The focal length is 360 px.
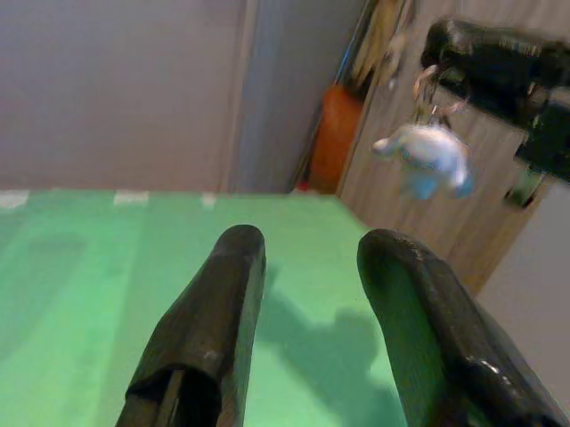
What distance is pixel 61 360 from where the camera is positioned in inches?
10.84

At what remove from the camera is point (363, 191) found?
3.169 feet

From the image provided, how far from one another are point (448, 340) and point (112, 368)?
290mm

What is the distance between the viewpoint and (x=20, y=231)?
378 millimetres

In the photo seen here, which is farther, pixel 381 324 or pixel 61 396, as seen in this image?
pixel 61 396

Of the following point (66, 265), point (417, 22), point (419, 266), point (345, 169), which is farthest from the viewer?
point (345, 169)

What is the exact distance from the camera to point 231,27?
85.7 centimetres

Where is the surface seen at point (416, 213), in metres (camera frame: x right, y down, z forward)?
(0.305, 0.001, 0.864)

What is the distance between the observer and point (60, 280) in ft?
1.106

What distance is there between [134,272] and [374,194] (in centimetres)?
69.7

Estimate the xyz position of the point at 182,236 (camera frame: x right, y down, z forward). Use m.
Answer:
(-0.126, 0.028, 0.430)

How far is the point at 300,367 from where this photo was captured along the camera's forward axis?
312 mm

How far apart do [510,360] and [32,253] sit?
0.417m

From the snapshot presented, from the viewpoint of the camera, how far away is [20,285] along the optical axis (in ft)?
1.063

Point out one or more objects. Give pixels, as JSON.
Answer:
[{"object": "white-and-blue plush charm", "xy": [427, 156]}]

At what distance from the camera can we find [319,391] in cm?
29.6

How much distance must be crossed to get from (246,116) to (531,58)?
901mm

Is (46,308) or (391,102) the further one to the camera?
(391,102)
